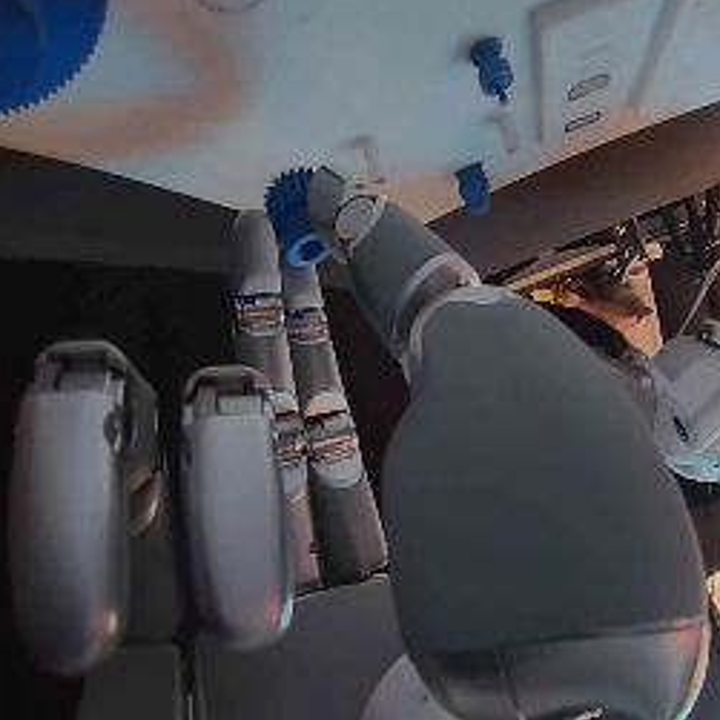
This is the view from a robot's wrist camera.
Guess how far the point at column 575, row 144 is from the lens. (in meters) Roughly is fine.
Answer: 0.23 m.
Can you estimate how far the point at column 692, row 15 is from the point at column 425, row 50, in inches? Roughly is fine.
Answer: 5 in.
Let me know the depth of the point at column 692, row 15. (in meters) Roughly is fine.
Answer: 0.10 m.
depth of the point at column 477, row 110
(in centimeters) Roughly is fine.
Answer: 18 cm.
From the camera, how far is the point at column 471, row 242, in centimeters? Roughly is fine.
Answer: 44 cm.
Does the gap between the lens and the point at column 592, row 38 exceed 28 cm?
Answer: No.
